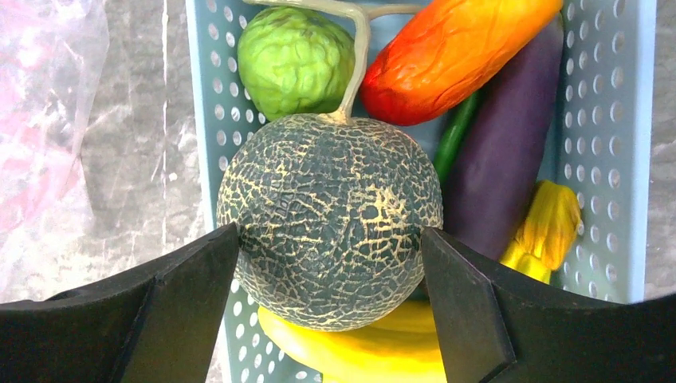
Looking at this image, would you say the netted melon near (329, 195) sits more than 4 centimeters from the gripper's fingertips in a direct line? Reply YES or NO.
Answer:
NO
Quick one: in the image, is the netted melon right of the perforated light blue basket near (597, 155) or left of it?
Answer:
left
